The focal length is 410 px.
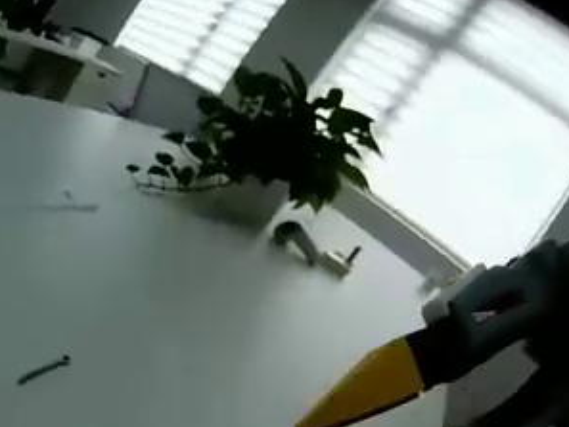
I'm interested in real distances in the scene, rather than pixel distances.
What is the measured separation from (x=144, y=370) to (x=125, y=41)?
4406 mm

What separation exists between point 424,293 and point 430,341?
56.30 inches

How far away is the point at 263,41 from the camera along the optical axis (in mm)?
2968

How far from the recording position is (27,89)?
3.073 metres

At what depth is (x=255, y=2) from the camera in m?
3.224

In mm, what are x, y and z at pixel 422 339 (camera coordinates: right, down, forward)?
(48, 42, 130)

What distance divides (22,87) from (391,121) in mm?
3243

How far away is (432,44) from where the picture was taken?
2491 millimetres

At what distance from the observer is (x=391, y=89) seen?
258.4 centimetres

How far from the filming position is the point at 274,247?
859 mm

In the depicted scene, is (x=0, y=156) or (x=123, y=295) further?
(x=0, y=156)

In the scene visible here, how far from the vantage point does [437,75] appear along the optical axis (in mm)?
2464

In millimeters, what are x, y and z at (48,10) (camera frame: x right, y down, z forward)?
(-2051, -1954, 2878)

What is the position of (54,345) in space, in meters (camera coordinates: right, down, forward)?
(-0.184, 0.094, 0.273)

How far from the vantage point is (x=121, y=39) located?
3920 millimetres

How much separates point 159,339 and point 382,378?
0.290 metres

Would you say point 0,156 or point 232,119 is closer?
point 0,156

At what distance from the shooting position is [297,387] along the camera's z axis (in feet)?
1.360

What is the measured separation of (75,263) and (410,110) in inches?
97.49

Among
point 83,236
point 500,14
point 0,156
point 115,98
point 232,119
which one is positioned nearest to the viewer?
point 83,236

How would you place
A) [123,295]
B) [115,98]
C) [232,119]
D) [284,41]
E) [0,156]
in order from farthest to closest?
[115,98] → [284,41] → [232,119] → [0,156] → [123,295]

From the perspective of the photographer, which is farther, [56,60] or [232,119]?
[56,60]

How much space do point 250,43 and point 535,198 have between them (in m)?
2.441
